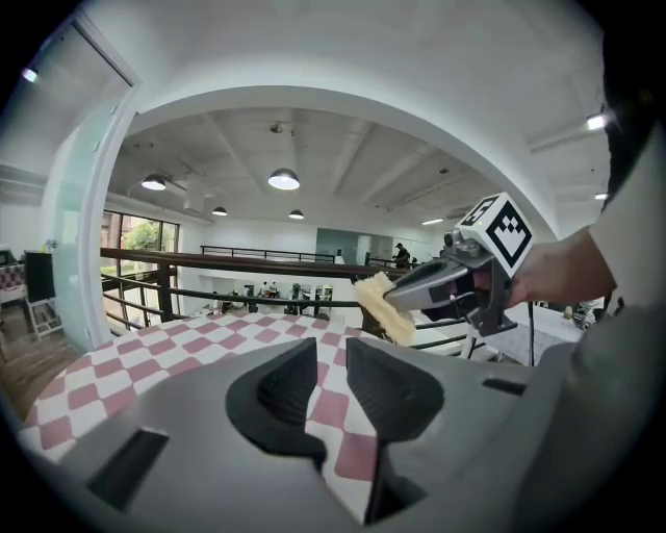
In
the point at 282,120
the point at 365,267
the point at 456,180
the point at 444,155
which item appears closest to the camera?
the point at 365,267

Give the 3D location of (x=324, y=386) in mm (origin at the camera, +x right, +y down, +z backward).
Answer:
(-15, 279, -299)

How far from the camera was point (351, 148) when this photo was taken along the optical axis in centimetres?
269.3

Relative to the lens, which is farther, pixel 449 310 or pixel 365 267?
pixel 365 267

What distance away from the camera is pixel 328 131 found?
7.601 feet

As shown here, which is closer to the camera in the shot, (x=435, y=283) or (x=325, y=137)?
(x=435, y=283)

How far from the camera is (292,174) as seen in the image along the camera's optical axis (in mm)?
2191

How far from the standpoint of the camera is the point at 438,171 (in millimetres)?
2725

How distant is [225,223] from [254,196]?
1.50 metres

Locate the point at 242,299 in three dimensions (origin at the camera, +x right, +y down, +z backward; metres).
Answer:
(-0.496, 0.207, -0.809)

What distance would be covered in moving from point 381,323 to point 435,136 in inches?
60.33

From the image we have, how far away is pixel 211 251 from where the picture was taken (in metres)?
5.29

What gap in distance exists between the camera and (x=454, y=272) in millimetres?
145

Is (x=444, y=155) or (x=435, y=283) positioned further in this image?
(x=444, y=155)

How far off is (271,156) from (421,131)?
3.41m

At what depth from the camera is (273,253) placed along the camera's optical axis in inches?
219.86

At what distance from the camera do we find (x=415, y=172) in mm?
3001

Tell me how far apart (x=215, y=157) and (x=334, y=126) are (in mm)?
2983

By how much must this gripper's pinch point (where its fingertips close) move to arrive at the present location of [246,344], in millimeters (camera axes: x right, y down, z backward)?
(-267, 197, -307)

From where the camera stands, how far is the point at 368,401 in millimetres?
80

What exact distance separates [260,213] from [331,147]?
3417 millimetres

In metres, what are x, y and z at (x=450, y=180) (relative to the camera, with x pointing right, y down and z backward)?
(2.787, -1.922, -2.894)

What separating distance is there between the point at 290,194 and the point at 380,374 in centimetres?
559.7

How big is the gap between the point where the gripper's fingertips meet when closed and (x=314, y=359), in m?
0.03

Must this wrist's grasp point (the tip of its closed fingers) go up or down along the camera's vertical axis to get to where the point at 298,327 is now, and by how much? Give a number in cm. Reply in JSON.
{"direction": "down", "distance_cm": 19.8}

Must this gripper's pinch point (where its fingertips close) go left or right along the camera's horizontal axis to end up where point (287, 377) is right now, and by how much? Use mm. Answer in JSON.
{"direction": "left", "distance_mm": 32}

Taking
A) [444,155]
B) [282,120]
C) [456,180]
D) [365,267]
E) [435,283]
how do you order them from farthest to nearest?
[456,180] → [444,155] → [282,120] → [365,267] → [435,283]
